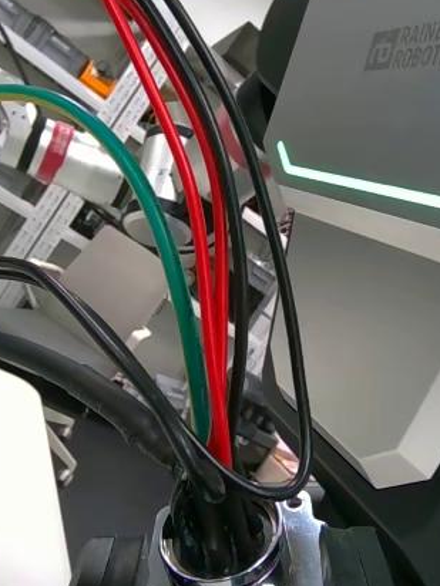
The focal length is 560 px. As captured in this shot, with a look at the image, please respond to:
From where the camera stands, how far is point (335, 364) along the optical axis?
244mm

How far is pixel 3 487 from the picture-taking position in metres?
0.725

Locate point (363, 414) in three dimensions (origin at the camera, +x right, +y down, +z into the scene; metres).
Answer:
(0.057, 0.049, 0.220)

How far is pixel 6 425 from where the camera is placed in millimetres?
874

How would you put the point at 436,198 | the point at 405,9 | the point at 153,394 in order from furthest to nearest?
the point at 405,9
the point at 436,198
the point at 153,394

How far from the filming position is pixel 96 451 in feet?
9.010

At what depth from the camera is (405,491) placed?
0.677 feet

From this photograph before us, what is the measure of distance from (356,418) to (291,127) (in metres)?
0.157

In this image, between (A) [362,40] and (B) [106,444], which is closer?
(A) [362,40]

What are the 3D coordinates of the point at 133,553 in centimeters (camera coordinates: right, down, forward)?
(-1.5, 4.6, 9.9)

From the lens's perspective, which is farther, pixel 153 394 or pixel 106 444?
pixel 106 444

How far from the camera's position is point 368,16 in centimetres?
24.7

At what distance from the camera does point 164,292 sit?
8.331 ft

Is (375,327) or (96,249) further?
(96,249)

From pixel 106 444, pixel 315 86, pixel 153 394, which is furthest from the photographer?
pixel 106 444

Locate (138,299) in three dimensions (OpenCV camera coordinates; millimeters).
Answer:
(-359, 29, 2511)

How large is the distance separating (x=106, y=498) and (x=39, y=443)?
1643mm

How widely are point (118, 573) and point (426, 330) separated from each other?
5.65 inches

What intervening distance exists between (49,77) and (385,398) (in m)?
2.687

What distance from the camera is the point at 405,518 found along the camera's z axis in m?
0.205

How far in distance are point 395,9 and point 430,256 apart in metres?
0.111

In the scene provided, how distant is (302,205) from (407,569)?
169 mm

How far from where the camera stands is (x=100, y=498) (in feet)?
7.743
